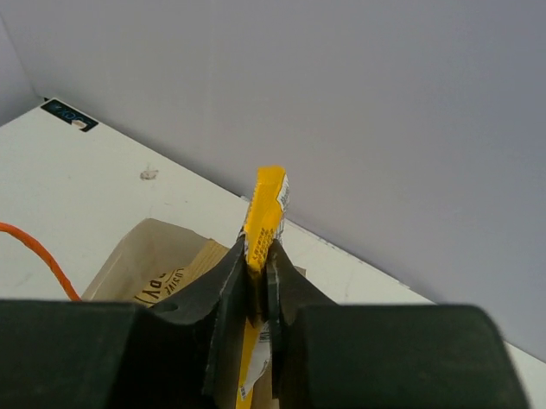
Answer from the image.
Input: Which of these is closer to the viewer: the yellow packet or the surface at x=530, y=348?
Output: yellow packet
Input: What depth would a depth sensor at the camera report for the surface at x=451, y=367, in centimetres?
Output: 3.0
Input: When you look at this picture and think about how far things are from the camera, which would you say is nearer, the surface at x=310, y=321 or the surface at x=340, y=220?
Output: surface at x=310, y=321
